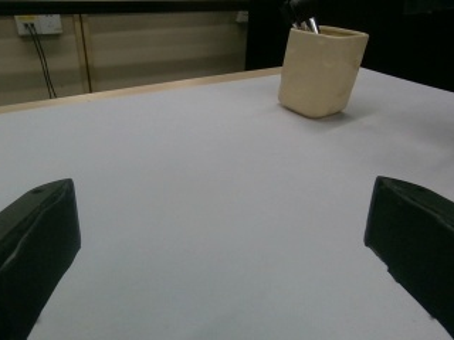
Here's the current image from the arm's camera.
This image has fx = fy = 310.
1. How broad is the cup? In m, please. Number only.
0.096
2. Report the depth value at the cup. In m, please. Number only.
0.392
